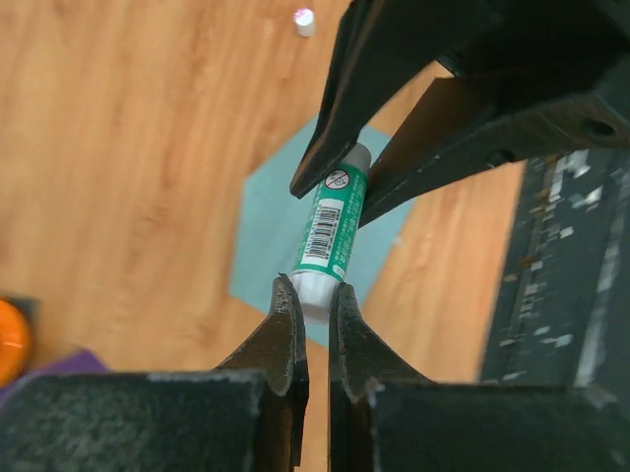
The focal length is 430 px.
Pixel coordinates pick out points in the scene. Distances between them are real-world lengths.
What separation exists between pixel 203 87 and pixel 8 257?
29.7cm

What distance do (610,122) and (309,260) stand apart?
0.09 metres

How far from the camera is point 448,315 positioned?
41.3 cm

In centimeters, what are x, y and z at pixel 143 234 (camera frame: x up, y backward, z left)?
(0.1, -46.8, 18.8)

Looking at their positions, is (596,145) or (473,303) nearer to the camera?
(596,145)

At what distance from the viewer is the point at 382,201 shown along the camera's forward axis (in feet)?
0.53

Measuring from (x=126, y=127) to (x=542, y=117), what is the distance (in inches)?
18.69

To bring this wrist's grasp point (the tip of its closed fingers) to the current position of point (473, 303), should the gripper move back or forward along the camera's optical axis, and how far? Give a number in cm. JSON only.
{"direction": "forward", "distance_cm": 26.1}

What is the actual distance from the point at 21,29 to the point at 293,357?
2.036 feet

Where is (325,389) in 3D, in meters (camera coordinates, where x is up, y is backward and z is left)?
(-0.023, -0.063, -0.002)

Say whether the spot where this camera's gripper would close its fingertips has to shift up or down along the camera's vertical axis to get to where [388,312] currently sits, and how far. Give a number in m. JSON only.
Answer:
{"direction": "down", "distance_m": 0.057}

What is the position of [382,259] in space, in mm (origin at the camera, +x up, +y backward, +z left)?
(-23, -426, -68)

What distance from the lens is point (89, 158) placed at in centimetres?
48.7

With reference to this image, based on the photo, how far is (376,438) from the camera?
3.5 centimetres

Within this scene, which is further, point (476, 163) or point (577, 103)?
point (476, 163)

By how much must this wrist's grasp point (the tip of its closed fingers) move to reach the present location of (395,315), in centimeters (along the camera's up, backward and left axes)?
(-6.0, -27.1, -7.8)

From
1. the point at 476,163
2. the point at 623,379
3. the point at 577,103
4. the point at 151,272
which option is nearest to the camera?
the point at 577,103

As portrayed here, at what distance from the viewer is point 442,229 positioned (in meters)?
0.42

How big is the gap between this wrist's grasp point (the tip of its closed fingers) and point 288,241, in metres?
0.29

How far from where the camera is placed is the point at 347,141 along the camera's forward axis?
14.5 cm

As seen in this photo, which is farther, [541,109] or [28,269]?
[28,269]

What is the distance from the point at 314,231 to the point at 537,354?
0.34 meters

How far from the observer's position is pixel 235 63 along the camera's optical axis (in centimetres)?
47.2

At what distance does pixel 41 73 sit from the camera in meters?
0.51

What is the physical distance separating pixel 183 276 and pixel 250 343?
38.7 cm

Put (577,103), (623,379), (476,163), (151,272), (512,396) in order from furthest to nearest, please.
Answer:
(151,272) → (623,379) → (476,163) → (577,103) → (512,396)

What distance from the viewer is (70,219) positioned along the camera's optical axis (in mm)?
483
